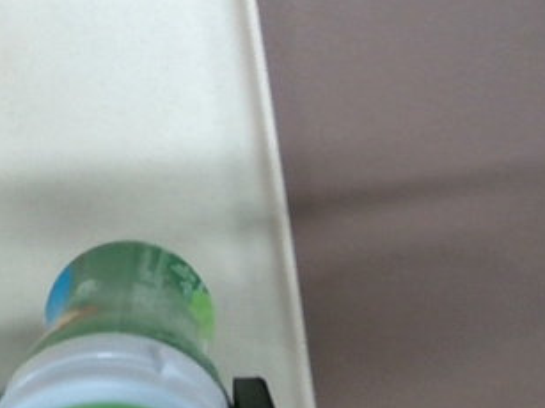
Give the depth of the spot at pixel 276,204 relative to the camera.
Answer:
Looks like 0.263 m.
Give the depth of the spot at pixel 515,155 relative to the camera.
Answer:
Looks like 0.277 m.
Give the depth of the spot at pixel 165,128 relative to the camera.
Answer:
Looks like 0.254 m.
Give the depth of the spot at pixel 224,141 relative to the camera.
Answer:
Looks like 0.258 m.
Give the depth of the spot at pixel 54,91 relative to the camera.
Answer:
Looks like 0.245 m.
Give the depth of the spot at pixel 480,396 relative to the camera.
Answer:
Looks like 0.297 m.
